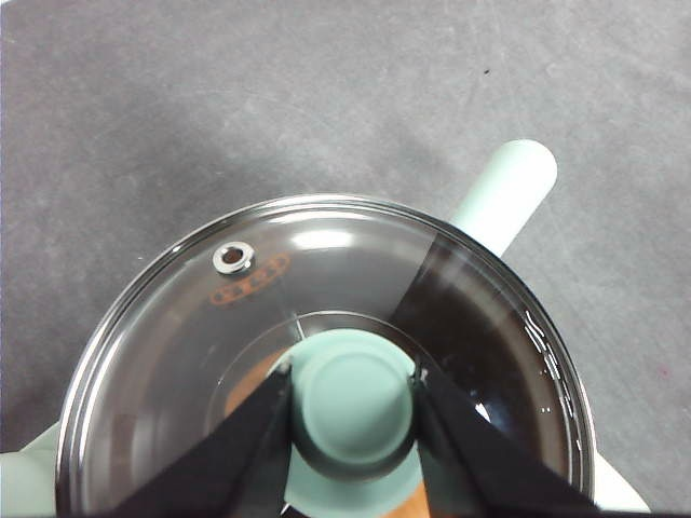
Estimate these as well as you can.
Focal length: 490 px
[request] Tell me the depth offset from the spot at 316,416 to the spot at 663,171. (Unit: metres) Roughly is fine.
[reply] around 0.27 m
[request] the spot at 240,22 further than 0.8 m from cam
[reply] nope
[request] Please report the distance between the lens and the spot at 272,261. (Unit: metres) Roughly is fine.
[reply] around 0.17 m
[request] I need to know which of the spot at 404,290 and the spot at 296,165 is farther from the camera.
[reply] the spot at 296,165
[request] the spot at 274,42 further than 0.2 m from cam
[reply] yep
